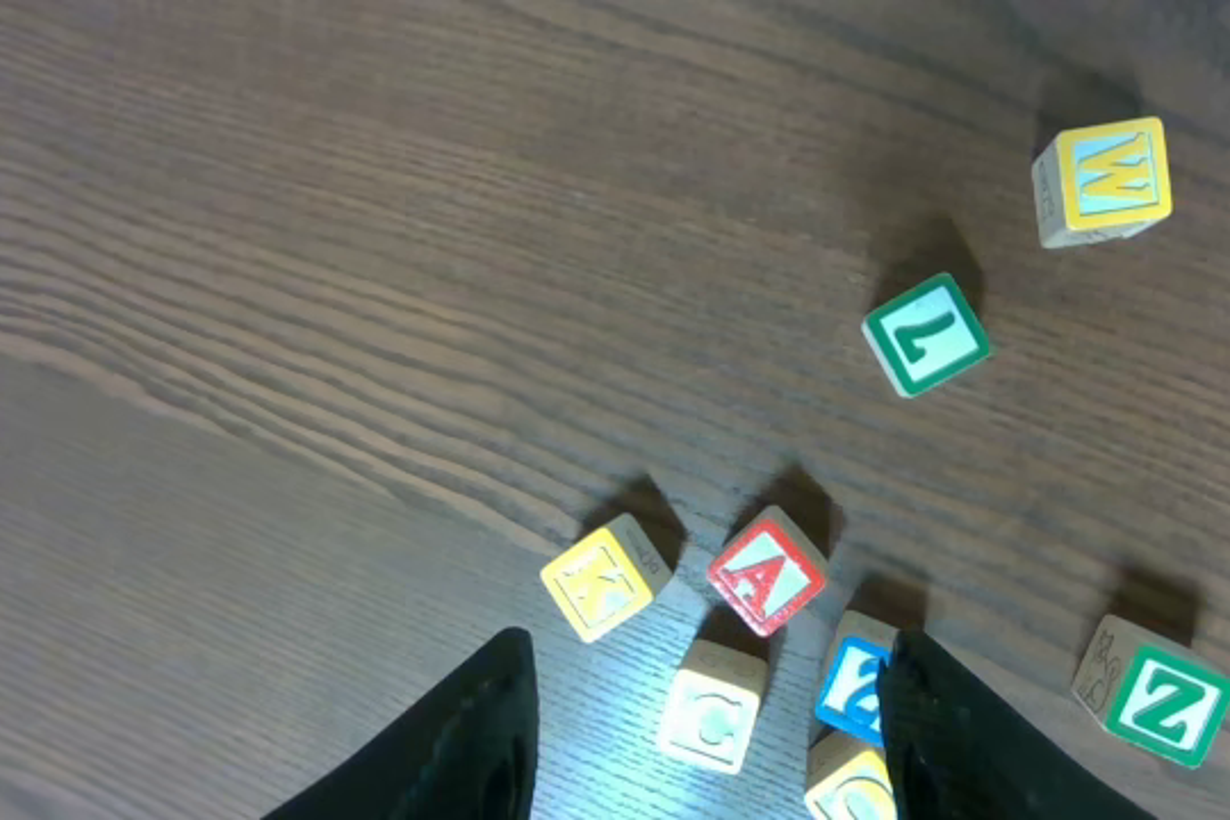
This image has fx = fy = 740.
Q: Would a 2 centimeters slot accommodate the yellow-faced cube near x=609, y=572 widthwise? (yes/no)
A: no
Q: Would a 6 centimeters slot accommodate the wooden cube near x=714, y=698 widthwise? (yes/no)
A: yes
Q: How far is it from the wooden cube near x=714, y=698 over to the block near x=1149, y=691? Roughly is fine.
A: About 13 centimeters.
